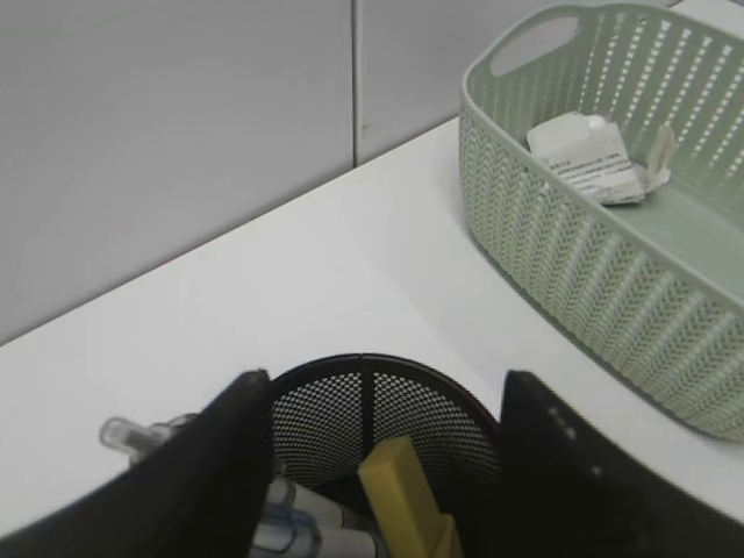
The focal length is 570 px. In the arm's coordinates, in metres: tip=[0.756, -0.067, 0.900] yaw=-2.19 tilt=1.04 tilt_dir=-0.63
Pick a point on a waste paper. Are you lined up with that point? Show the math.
Waste paper: pixel (593, 169)
Going straight down, the gripper lands at: (374, 545)
Offset right in the picture ≈ 0.122 m
Offset up in the picture ≈ 0.191 m
Picture right, in the arm's axes = (cos(yaw), sin(yaw)) = (cos(-2.19), sin(-2.19)) = (-0.580, -0.814)
Picture up, in the arm's axes = (-sin(yaw), cos(yaw)) = (0.814, -0.580)
Move = offset right · picture right + offset up · picture up = 0.122 · (-0.580, -0.814) + 0.191 · (0.814, -0.580) = (0.085, -0.210) m
New position = tip + move = (0.756, -0.067) + (0.085, -0.210) = (0.841, -0.277) m
Length of the move = √(0.085² + (-0.210)²) = 0.227 m
Lined up (within 0.02 m)? 0.227 ≥ 0.02, so no
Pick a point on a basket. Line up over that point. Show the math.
Basket: pixel (558, 249)
Going straight down, the gripper lands at: (374, 545)
Offset right in the picture ≈ 0.076 m
Offset up in the picture ≈ 0.103 m
Picture right, in the arm's axes = (cos(yaw), sin(yaw)) = (cos(-2.19), sin(-2.19)) = (-0.580, -0.814)
Picture up, in the arm's axes = (-sin(yaw), cos(yaw)) = (0.814, -0.580)
Move = offset right · picture right + offset up · picture up = 0.076 · (-0.580, -0.814) + 0.103 · (0.814, -0.580) = (0.040, -0.122) m
New position = tip + move = (0.756, -0.067) + (0.040, -0.122) = (0.796, -0.189) m
Length of the move = √(0.040² + (-0.122)²) = 0.128 m
Lined up already (within 0.02 m)? 0.128 ≥ 0.02, so no
